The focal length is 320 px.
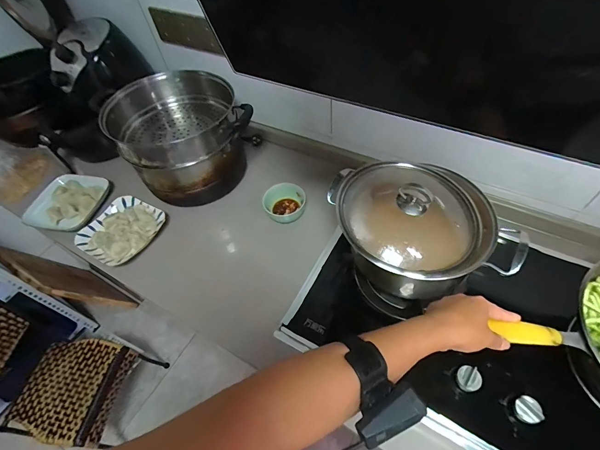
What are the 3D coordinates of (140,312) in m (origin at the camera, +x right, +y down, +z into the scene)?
(-0.732, 0.402, 1.477)

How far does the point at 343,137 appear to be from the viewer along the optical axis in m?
0.881

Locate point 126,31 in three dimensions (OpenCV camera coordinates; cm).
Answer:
(-51.6, -57.5, 96.2)

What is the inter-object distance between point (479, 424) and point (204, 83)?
886 millimetres

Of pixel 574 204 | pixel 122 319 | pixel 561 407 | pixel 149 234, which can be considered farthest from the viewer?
pixel 122 319

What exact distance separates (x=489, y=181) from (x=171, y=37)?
975 millimetres

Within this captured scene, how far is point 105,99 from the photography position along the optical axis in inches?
32.03

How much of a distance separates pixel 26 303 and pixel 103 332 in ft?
1.161

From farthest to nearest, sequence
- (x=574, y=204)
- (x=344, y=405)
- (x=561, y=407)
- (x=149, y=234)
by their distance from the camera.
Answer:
(x=149, y=234) → (x=574, y=204) → (x=561, y=407) → (x=344, y=405)

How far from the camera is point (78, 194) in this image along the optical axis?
0.920 metres

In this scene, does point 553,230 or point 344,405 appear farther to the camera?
point 553,230

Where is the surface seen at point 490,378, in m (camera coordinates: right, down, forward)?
(0.338, 0.272, 0.562)

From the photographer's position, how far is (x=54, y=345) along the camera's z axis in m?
1.169

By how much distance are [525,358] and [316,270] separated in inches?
16.70

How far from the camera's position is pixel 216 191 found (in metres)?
0.877

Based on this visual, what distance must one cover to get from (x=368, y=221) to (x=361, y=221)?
14mm

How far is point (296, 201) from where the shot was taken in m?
0.855

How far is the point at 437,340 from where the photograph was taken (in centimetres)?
36.8

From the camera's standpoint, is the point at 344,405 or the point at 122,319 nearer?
the point at 344,405

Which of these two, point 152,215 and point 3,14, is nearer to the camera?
point 152,215

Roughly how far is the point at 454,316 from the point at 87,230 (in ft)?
2.890

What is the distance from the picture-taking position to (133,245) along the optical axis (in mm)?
774

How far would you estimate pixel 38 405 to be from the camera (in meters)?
1.050
